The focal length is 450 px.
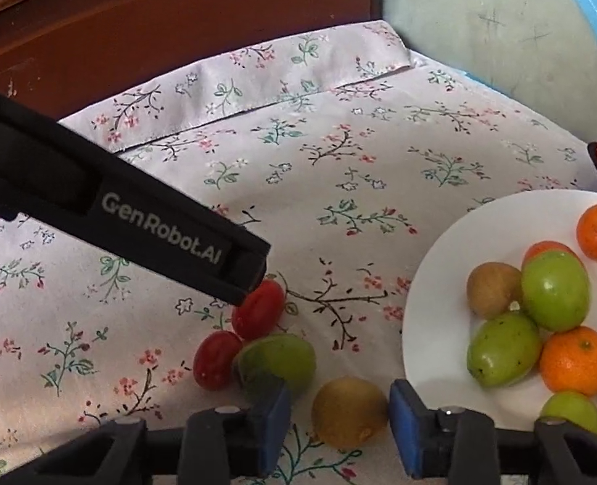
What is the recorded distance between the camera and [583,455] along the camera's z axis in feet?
0.218

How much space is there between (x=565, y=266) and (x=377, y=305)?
8.8cm

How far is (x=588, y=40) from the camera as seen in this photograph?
0.928 ft

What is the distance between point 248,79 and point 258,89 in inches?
0.51

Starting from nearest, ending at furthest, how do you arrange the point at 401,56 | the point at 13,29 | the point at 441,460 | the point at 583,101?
1. the point at 441,460
2. the point at 13,29
3. the point at 583,101
4. the point at 401,56

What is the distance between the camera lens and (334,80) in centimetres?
40.3

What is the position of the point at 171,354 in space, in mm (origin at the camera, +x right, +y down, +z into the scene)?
(-60, 51, 204)

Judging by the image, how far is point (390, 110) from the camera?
361mm

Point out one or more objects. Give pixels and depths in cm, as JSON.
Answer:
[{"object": "green fruit", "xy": [278, 360], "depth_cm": 17.3}, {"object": "brown kiwi", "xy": [349, 412], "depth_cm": 15.6}]

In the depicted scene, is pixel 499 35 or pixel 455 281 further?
pixel 499 35

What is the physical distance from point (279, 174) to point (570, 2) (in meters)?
0.267

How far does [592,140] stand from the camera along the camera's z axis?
0.320 metres

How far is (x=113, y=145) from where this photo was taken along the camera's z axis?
339 mm

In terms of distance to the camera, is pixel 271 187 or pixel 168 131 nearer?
pixel 271 187

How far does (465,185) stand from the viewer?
11.07 inches

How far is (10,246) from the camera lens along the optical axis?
0.277 m

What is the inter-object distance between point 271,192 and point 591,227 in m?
0.185

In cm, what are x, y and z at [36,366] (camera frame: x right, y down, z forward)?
(-13.7, 6.0, 20.4)
